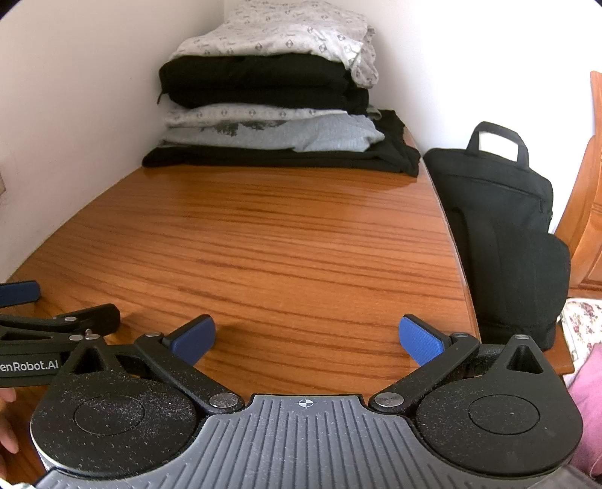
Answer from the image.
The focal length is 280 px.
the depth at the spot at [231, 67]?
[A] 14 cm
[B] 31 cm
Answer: B
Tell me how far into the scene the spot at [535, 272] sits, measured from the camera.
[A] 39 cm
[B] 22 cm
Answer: A
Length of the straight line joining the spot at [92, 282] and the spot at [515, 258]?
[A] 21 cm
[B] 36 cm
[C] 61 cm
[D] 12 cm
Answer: C
